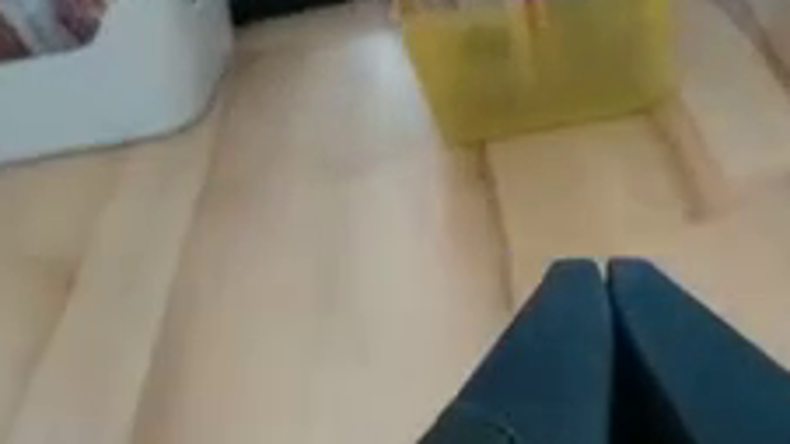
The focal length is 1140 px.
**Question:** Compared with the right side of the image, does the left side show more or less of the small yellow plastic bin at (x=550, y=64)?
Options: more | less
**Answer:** less

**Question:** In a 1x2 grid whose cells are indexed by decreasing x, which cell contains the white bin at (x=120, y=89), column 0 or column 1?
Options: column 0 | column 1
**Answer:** column 1

